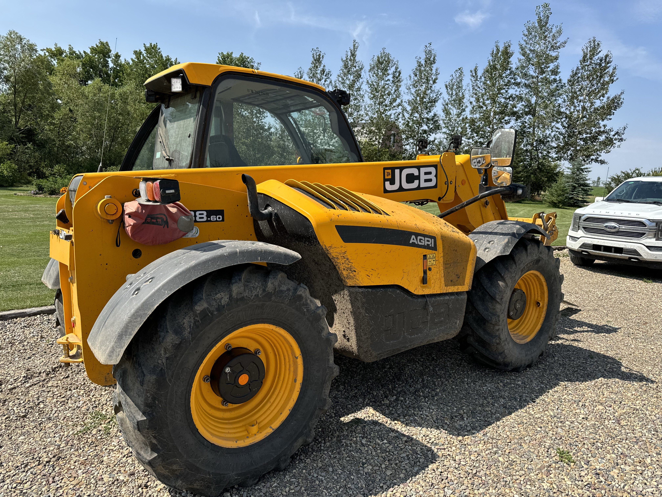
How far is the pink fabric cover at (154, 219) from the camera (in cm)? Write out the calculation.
Endpoints: (123, 221), (193, 223)
Real span ≈ 35.8 cm
Apparent span = √((193 − 123)² + (223 − 221)²) = 70 px
Focal length ≈ 460 px
Depth = focal length × real span ÷ apparent span = 460 × 35.8 ÷ 70 = 235.3 cm
